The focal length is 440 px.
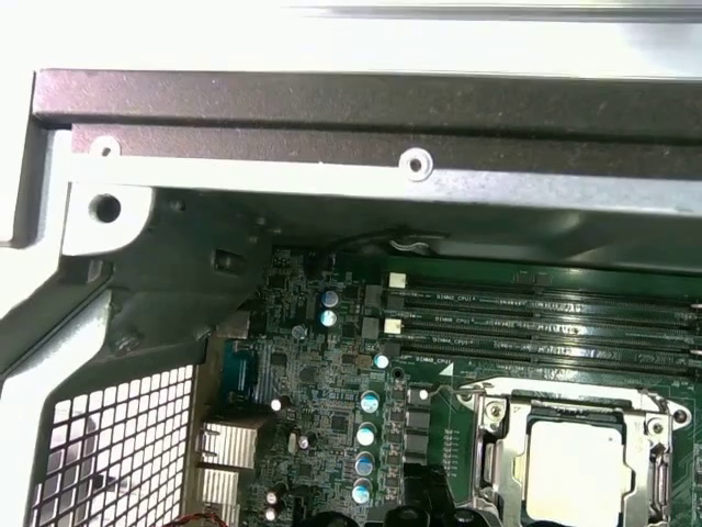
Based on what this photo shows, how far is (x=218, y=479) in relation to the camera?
0.184 m

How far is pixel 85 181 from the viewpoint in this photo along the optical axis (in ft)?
0.234

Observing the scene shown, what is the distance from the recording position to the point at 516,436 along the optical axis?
19.2cm

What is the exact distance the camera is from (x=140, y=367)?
140mm

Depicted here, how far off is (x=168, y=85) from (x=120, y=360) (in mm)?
90

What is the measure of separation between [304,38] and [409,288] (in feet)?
0.493

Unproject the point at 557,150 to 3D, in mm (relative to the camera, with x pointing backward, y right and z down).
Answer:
(-62, 30, -17)

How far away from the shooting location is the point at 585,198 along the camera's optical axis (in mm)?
62

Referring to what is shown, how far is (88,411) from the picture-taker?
0.121 m

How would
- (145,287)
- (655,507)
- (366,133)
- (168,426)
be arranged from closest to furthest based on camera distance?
(366,133) → (145,287) → (168,426) → (655,507)

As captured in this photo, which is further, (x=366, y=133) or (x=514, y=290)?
(x=514, y=290)

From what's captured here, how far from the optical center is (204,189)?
0.226ft

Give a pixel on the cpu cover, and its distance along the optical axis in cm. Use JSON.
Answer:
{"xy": [508, 459], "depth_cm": 19.1}

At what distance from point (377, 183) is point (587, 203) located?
0.030m

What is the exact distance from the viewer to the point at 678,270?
0.632 feet

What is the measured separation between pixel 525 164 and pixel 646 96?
18mm

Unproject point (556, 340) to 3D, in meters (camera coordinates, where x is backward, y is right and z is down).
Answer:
(-0.199, 0.094, 0.033)

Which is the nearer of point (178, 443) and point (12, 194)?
point (12, 194)
